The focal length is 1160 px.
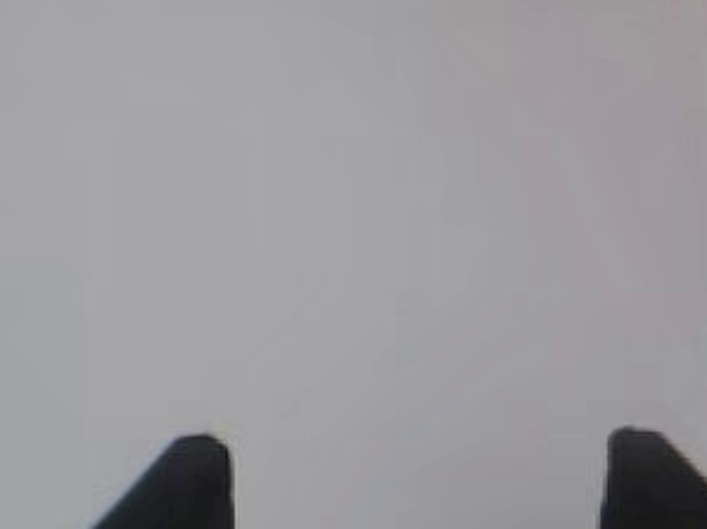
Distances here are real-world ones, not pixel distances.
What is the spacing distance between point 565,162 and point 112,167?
16.3 centimetres

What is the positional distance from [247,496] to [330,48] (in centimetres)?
17.8

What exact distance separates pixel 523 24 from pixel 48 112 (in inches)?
7.25

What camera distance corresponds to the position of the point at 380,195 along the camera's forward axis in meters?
0.413

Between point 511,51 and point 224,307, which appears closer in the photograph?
point 224,307

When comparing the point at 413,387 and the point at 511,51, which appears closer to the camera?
the point at 413,387

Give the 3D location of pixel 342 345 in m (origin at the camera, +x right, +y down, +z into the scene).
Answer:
(-0.003, 0.026, 0.382)

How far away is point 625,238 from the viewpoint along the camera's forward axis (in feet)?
1.338

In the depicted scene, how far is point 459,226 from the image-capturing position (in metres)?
0.407

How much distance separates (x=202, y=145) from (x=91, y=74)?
0.052 metres

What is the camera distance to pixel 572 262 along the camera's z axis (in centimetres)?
40.2

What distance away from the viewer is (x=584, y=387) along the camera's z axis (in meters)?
0.378

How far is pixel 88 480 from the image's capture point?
0.357 m

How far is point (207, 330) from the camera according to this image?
383mm

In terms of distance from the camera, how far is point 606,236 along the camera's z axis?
0.408 metres

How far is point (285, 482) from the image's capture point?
1.176ft

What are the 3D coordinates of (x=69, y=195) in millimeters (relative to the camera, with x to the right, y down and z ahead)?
(-98, -24, 406)

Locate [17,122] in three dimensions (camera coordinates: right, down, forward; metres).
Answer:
(-0.119, -0.051, 0.420)

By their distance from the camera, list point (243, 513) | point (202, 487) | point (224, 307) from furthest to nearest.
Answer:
1. point (224, 307)
2. point (243, 513)
3. point (202, 487)

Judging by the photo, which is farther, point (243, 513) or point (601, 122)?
point (601, 122)

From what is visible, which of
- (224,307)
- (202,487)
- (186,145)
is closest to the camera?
(202,487)

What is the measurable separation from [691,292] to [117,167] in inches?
8.05

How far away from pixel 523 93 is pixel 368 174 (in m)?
0.071
